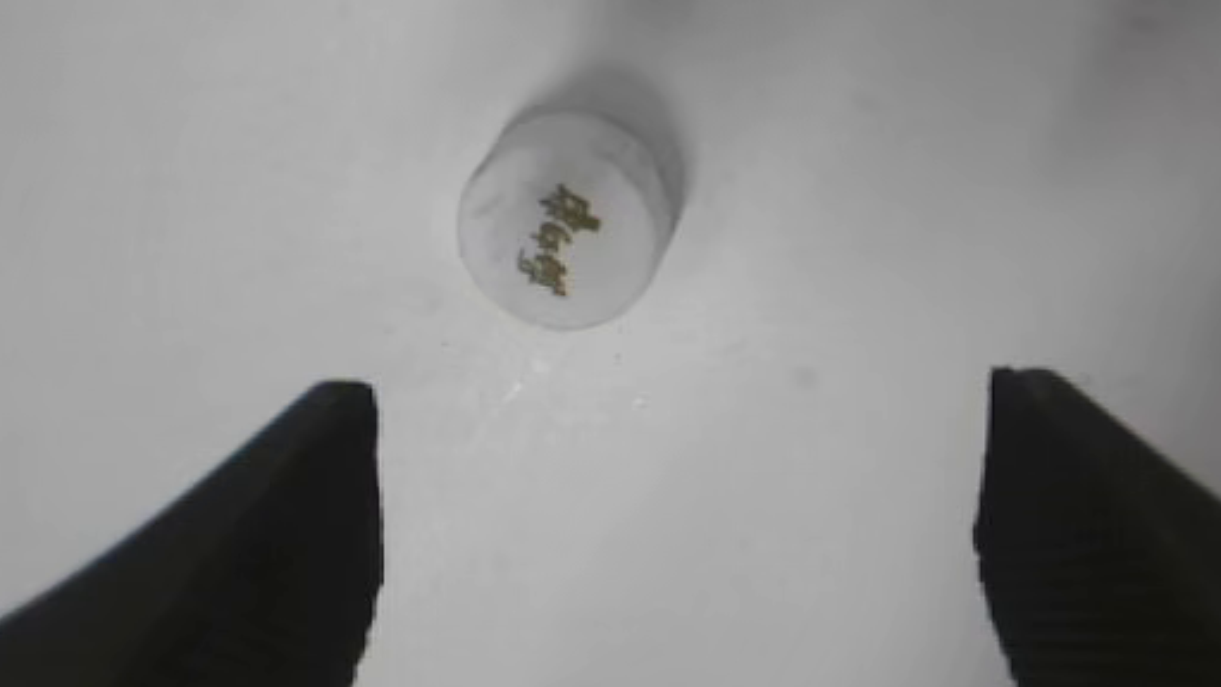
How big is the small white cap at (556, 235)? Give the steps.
Actual span ≈ 3.0 cm
Opposite edges: (508, 308), (626, 132)
Apparent span = sqrt((626 - 508)^2 + (308 - 132)^2) = 212 px
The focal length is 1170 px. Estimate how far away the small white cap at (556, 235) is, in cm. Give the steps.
Distance = focal length * actual span / apparent span = 1170 * 3.0 / 212 = 16.6 cm
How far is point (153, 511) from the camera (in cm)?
20.7
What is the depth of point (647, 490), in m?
0.191
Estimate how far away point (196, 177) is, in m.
0.184
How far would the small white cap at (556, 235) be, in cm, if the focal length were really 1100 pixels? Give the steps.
Distance = focal length * actual span / apparent span = 1100 * 3.0 / 212 = 15.6 cm
